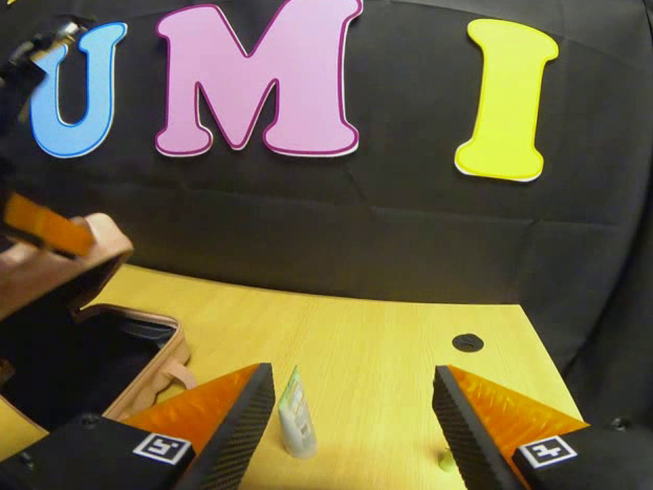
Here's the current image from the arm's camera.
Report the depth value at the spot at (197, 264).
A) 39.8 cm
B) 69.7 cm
B
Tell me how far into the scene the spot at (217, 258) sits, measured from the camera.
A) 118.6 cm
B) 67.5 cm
B
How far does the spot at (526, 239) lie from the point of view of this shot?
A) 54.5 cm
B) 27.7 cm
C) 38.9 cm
A
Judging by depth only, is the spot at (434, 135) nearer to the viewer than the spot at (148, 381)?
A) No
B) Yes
A
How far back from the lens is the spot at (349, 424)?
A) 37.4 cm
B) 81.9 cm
A
